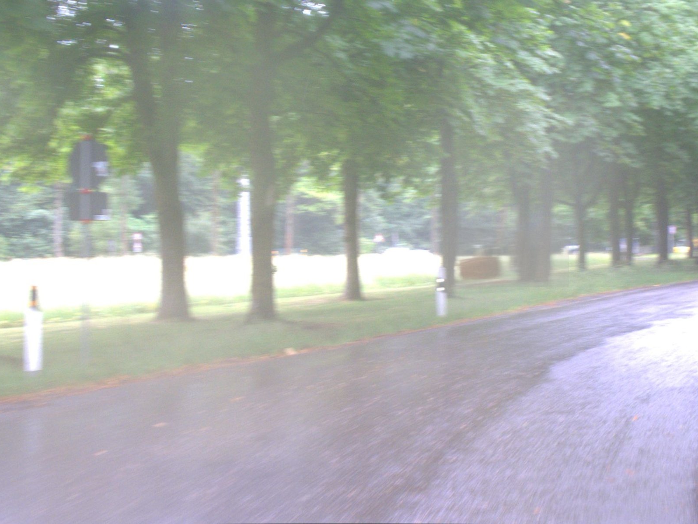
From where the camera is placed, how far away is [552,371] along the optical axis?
15387 mm

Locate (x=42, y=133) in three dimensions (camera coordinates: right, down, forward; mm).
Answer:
(-6788, -2825, 33014)

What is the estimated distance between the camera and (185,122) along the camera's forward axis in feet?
107

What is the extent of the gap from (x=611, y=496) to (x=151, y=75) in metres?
25.1

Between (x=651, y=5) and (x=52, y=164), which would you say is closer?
(x=52, y=164)

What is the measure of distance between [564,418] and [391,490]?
12.1 ft

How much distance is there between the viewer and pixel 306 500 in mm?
8425

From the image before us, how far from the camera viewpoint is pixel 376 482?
9.04 meters

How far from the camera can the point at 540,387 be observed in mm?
14491

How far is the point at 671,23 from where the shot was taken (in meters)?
44.2

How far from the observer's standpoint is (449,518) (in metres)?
7.97

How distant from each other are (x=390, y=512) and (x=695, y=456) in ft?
10.5

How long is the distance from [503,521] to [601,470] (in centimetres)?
187

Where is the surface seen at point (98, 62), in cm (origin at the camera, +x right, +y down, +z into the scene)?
(-563, -446, 3360)

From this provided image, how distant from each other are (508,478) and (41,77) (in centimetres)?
2216

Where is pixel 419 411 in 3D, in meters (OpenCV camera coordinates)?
(0.58, 1.23, 12.39)

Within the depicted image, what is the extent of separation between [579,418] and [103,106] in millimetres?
26329

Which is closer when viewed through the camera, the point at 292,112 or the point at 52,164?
the point at 292,112

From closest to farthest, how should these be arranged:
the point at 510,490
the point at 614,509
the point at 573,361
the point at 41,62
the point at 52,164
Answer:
the point at 614,509 < the point at 510,490 < the point at 573,361 < the point at 41,62 < the point at 52,164

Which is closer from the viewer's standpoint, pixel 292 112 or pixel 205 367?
pixel 205 367

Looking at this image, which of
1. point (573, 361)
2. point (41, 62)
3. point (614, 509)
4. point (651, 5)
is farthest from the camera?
point (651, 5)

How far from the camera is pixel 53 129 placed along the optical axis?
116 ft

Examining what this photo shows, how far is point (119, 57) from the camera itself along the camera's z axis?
32297mm
